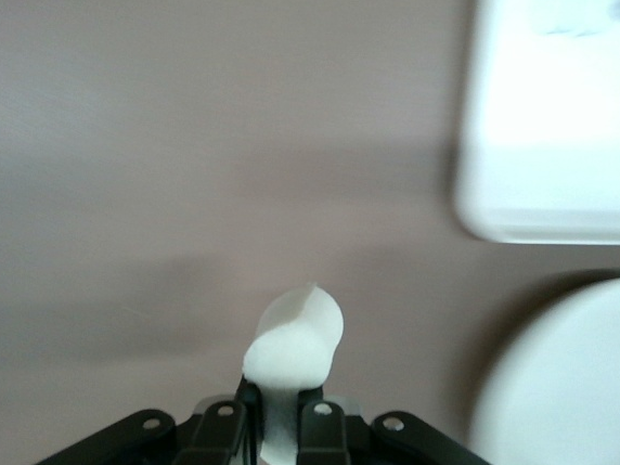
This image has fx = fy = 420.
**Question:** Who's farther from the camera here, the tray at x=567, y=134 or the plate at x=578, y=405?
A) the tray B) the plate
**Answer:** B) the plate

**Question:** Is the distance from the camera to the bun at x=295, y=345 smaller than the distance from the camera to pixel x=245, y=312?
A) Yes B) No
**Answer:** A) Yes

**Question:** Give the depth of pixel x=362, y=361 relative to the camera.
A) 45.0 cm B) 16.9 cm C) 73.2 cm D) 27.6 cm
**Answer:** D) 27.6 cm

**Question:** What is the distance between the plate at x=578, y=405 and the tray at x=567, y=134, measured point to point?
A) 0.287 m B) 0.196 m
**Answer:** B) 0.196 m

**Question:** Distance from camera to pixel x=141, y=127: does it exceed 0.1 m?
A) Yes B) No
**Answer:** A) Yes

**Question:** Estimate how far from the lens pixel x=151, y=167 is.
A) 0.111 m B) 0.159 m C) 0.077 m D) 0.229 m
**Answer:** D) 0.229 m

